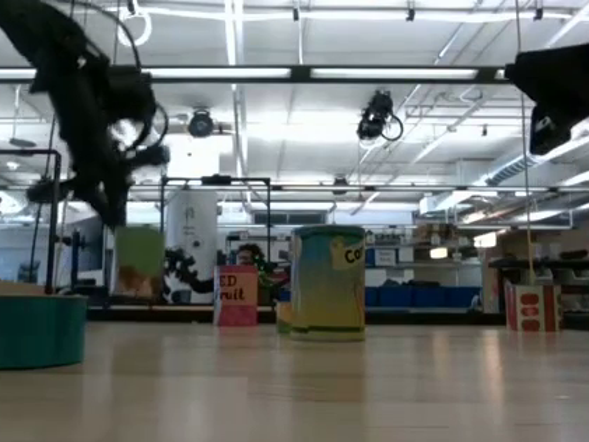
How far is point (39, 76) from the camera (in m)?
0.539
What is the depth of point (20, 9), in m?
0.522
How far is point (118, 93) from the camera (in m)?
0.588
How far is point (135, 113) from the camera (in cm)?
62.4
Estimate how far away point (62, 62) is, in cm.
55.7
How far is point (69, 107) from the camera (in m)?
0.552
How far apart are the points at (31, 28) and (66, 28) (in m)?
0.039
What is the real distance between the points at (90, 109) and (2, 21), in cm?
13.6
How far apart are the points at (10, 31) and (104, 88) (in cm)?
11.9
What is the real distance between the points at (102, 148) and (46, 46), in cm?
13.0
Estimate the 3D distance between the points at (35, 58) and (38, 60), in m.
0.004
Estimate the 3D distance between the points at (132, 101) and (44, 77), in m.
0.109
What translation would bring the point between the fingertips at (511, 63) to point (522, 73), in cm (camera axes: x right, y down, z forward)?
1.3, 0.6, 0.6
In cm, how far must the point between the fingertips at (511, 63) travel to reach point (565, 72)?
4.1
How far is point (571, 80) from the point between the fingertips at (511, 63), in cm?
4.8
